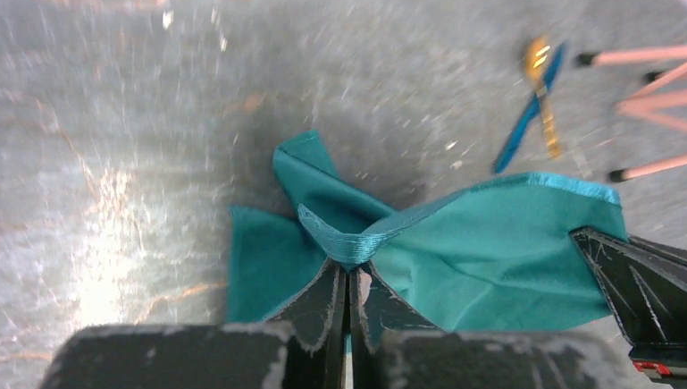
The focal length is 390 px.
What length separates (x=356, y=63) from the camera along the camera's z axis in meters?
0.405

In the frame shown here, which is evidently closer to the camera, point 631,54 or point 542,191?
point 542,191

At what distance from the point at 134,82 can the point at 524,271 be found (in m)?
0.345

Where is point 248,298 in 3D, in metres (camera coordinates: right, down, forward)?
(-0.089, 0.098, 0.364)

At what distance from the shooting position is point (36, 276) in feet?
1.005

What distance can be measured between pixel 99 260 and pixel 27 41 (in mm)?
176

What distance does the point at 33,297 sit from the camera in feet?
1.004

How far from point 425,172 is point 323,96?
0.145 m

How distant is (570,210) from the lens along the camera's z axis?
0.246 meters

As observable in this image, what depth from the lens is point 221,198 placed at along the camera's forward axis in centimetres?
35.8

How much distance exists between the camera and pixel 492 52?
47.4 centimetres

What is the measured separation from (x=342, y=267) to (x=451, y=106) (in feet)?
1.254

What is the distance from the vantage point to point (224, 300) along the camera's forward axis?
14.28 inches

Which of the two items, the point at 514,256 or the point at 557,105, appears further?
the point at 557,105

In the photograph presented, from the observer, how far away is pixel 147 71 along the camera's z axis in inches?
13.03

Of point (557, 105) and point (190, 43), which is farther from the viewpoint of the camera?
point (557, 105)

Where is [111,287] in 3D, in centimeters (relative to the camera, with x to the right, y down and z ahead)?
(-19.6, 7.8, 32.6)
